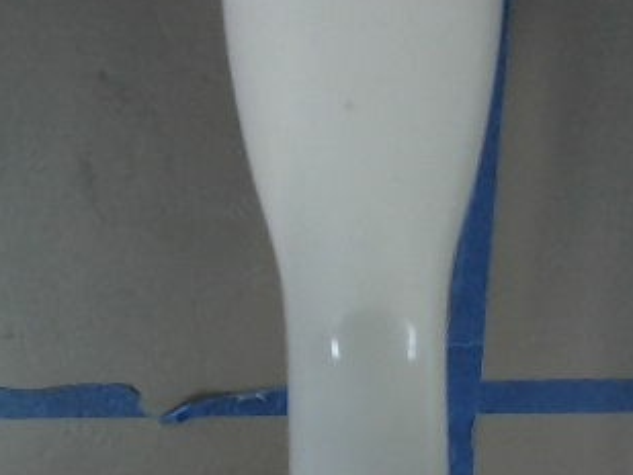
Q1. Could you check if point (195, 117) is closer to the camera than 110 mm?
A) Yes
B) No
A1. B

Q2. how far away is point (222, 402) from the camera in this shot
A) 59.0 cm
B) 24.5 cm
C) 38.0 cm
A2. B

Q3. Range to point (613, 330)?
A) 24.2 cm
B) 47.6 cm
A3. A

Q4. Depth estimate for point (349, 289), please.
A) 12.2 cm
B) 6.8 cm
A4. A

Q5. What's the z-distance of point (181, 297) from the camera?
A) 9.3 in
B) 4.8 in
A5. A

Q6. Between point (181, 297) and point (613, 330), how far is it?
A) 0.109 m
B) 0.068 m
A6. A

